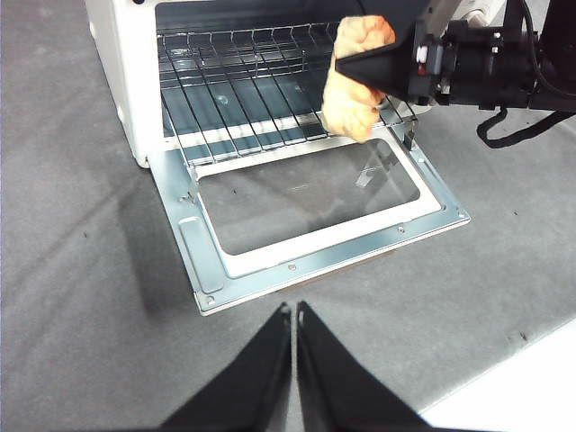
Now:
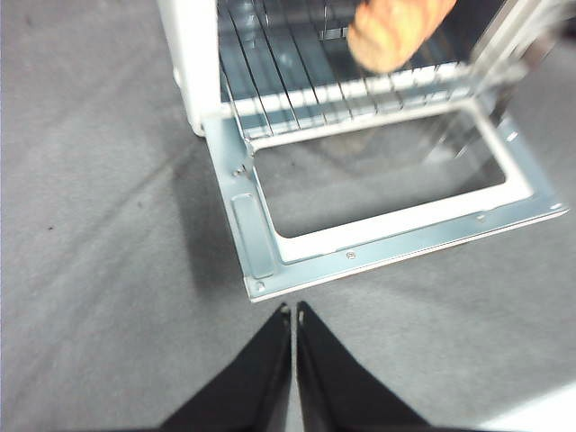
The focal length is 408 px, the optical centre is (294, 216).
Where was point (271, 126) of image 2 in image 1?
[213, 155]
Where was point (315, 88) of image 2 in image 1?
[251, 121]
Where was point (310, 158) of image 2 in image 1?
[250, 185]
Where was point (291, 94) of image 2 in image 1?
[229, 127]
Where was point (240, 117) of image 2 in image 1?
[184, 148]
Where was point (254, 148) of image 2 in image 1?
[198, 175]
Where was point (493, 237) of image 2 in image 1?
[414, 244]
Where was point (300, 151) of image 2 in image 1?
[240, 179]
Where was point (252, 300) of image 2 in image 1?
[203, 313]
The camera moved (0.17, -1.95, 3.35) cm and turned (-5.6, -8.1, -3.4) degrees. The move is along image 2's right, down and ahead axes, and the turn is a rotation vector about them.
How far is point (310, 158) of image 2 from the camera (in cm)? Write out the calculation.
Same point in image 1: (250, 185)
Lens distortion: small
With the camera's turn undone = (250, 185) rotated by (5.6, 8.1, 3.4) degrees = (311, 144)
Shift in y = 144 − 158 = -14 px
Pixels from centre = 144 − 216 = -72 px
Depth = (focal length × move down − pixels from centre × move ahead) ÷ shift = (408 × (-1.95) − (-72) × 3.35) ÷ (-14) = (-795.6 − (-241.2)) ÷ (-14) = -554.4 ÷ (-14) = 39.6 cm
